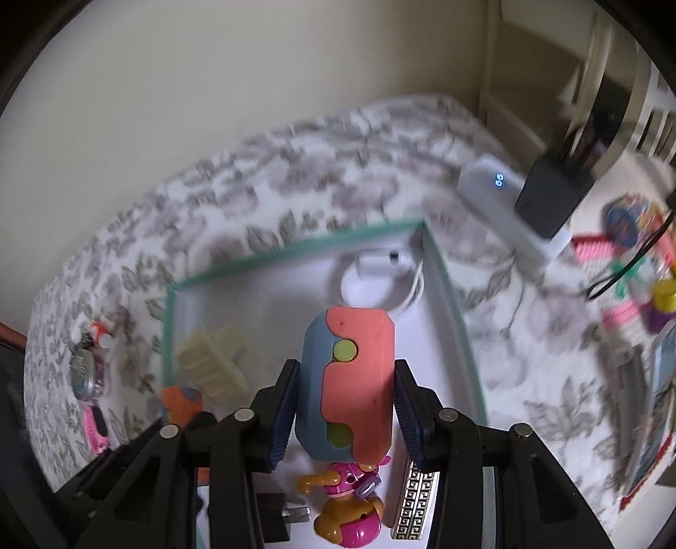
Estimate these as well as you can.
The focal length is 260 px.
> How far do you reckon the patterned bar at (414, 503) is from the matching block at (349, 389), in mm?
104
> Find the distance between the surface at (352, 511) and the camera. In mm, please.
113
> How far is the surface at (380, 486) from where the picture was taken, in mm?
143
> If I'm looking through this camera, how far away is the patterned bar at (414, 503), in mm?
122
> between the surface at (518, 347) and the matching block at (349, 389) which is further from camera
surface at (518, 347)
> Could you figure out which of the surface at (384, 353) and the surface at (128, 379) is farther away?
surface at (128, 379)
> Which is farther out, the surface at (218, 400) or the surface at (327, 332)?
surface at (218, 400)
